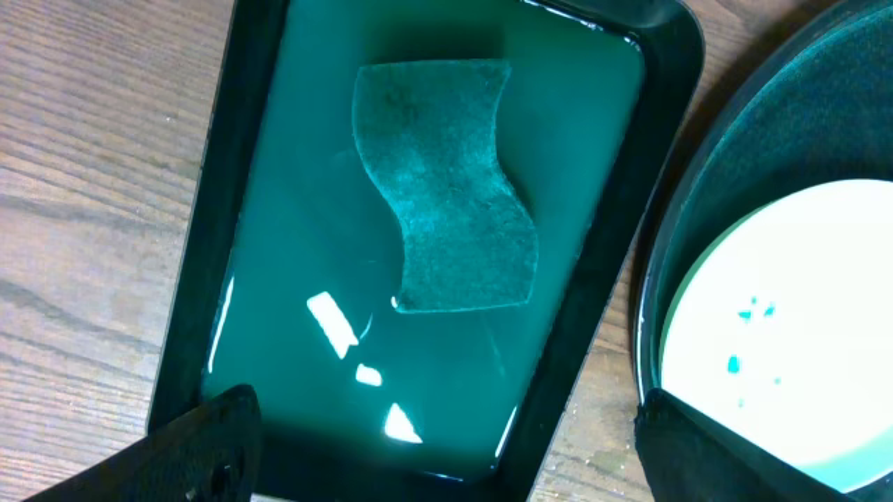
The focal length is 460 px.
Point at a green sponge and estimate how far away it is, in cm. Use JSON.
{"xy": [426, 102], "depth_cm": 19.3}
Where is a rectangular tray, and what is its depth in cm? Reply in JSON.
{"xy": [311, 476], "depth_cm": 24.7}
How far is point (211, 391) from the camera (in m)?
0.244
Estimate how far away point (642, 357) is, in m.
0.246
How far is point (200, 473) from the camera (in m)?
0.074
